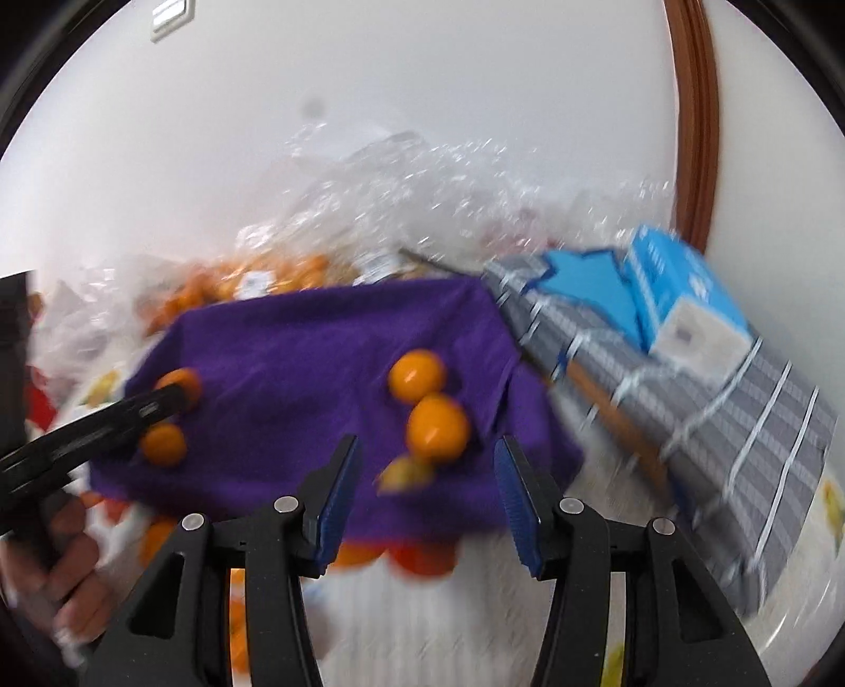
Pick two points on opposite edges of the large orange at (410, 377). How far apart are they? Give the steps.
Actual size ≈ 3.8 cm
Endpoints: (390, 388), (442, 362)
Apparent size = √((442 − 390)² + (388 − 362)²) = 58 px
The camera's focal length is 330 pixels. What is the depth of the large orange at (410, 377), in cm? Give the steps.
Distance = focal length × actual size / apparent size = 330 × 3.8 / 58 = 21.6 cm
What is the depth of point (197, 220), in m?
0.38
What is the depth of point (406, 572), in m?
0.13
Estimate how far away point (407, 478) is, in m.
0.14
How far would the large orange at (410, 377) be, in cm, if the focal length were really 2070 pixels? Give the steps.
Distance = focal length × actual size / apparent size = 2070 × 3.8 / 58 = 135.6 cm
